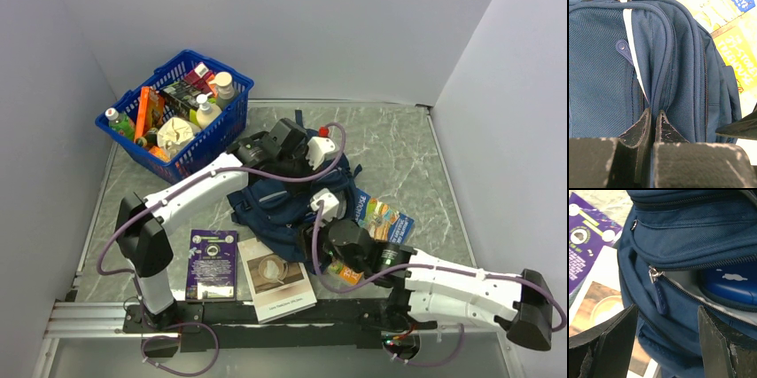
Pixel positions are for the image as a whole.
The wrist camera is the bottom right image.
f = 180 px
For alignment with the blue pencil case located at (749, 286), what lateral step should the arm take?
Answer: Right: 7.1 centimetres.
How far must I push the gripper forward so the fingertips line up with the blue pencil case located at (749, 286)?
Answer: 2.2 centimetres.
